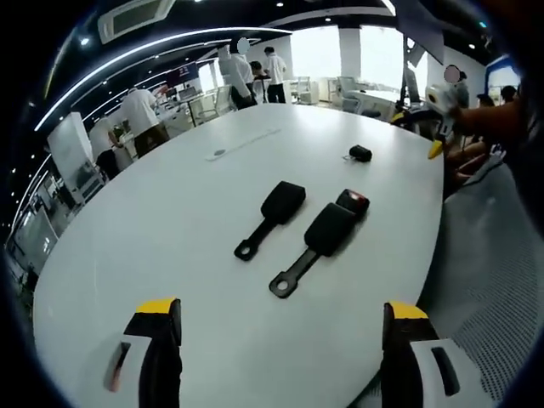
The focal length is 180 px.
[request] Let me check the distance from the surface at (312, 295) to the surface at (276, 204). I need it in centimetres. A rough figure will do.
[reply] Estimated: 15 cm.
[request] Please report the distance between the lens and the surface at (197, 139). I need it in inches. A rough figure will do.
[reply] Roughly 25 in from the viewpoint.
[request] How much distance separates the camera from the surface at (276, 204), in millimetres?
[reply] That's 282 mm.
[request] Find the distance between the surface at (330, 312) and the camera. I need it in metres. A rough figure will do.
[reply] Approximately 0.19 m.
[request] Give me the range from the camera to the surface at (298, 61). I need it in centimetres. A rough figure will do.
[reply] The depth is 326 cm.
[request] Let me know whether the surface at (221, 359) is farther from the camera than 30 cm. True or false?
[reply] false
